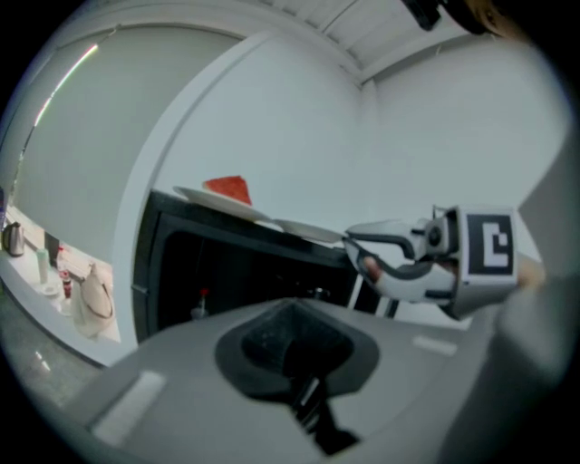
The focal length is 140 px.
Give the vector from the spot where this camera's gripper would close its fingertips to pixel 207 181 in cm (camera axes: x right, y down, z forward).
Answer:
(-12.2, -12.2, 5.1)

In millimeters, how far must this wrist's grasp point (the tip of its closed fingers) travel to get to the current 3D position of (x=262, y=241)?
85

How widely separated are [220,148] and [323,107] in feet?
2.25

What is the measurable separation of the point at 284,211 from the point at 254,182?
0.17 m

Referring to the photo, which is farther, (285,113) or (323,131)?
(323,131)

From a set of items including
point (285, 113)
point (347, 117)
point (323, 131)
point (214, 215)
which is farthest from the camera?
point (347, 117)

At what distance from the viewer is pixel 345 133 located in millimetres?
728

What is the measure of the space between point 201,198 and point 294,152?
570mm

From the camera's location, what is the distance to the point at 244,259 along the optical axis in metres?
0.45

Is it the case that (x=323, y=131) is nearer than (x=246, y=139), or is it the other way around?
(x=246, y=139)

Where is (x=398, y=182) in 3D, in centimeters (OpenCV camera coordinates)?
(53.6, -24.9, 55.9)

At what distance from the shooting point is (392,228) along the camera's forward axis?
0.14 m

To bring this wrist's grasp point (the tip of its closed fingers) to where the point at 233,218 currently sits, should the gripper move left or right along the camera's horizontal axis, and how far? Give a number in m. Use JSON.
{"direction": "left", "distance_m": 0.075}

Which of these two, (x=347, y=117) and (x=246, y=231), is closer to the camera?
(x=246, y=231)

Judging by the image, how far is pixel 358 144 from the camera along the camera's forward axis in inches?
30.83

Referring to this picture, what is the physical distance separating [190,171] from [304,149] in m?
0.50

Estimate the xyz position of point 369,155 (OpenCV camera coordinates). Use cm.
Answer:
(50.2, -49.5, 74.1)

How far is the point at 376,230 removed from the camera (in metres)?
0.15

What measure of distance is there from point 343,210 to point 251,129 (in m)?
0.60

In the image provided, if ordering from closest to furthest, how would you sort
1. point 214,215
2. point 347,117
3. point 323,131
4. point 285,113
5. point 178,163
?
point 214,215, point 178,163, point 285,113, point 323,131, point 347,117

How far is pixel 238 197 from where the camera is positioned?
0.20m

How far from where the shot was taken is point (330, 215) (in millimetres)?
671

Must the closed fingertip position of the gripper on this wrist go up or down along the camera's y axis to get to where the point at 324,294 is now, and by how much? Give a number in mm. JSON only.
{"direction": "down", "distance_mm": 88}

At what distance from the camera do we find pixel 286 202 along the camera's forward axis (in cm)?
56.8

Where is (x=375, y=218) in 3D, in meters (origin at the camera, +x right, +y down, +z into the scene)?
(0.423, -0.067, 0.620)

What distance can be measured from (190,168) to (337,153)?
72.4 cm

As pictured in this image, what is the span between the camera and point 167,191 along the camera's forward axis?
0.38 m
